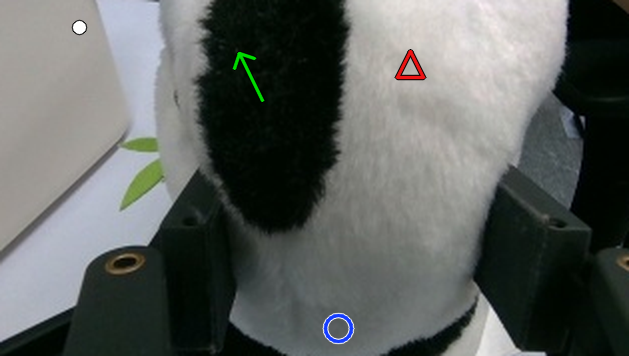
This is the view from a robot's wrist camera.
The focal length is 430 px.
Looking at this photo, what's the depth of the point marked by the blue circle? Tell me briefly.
It's 4.2 in away.
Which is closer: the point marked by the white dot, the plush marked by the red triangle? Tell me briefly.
The plush marked by the red triangle, I think.
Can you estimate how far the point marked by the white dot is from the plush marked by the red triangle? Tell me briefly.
I'd say 10.0 in.
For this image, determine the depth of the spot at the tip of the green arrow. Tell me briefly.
About 3.0 in.
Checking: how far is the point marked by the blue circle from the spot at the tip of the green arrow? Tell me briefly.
2.7 in
